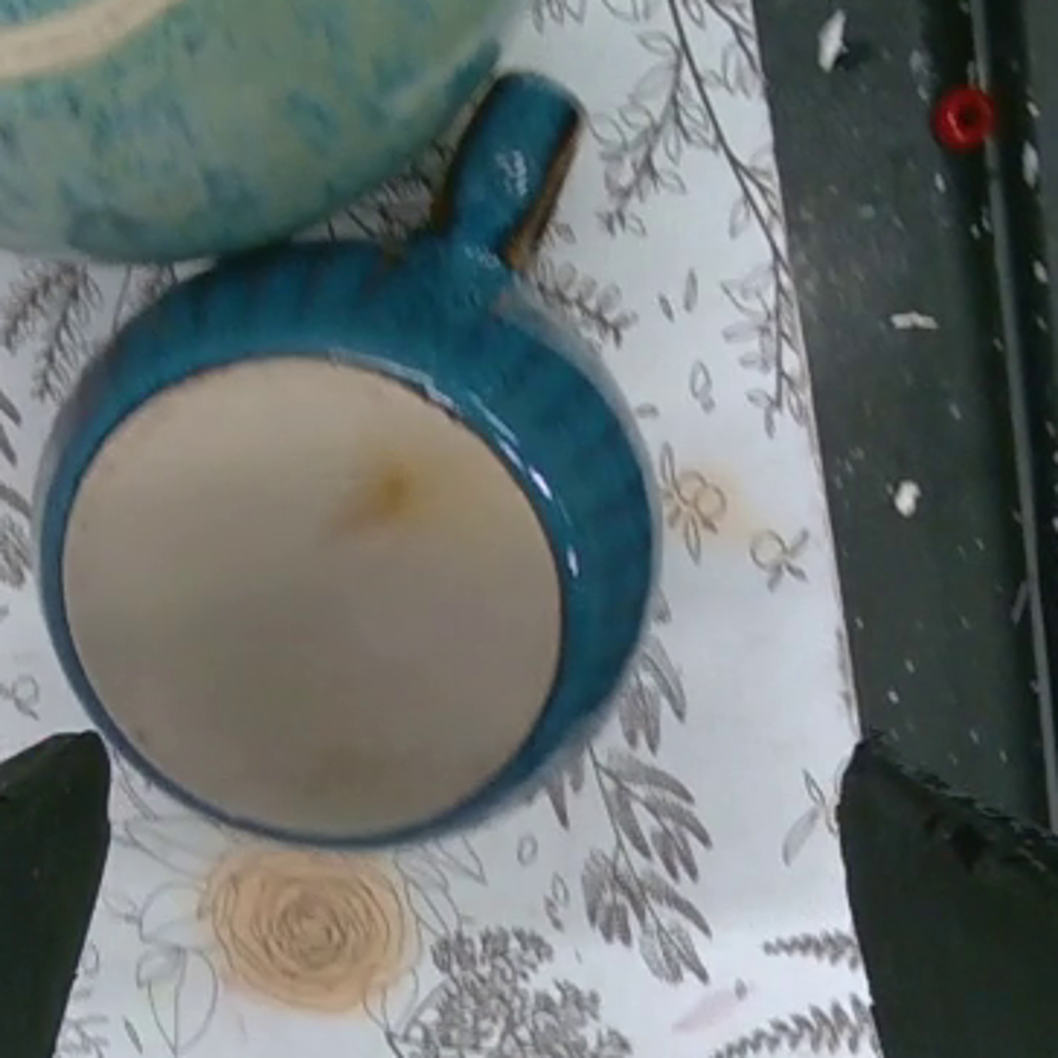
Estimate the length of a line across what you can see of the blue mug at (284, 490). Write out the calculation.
Actual span ≈ 7.4 cm
Opposite edges: (43, 536), (631, 425)
Span in the image = √((631 - 43)² + (536 - 425)²) = 598 px
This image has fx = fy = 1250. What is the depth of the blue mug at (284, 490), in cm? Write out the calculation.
Depth = focal length × actual span / span in the image = 1250 × 7.4 / 598 = 15.5 cm
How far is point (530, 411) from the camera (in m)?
0.147
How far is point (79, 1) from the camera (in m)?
0.112
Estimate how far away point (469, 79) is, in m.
0.136
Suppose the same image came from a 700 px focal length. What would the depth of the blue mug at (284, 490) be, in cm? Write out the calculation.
Depth = focal length × actual span / span in the image = 700 × 7.4 / 598 = 8.7 cm
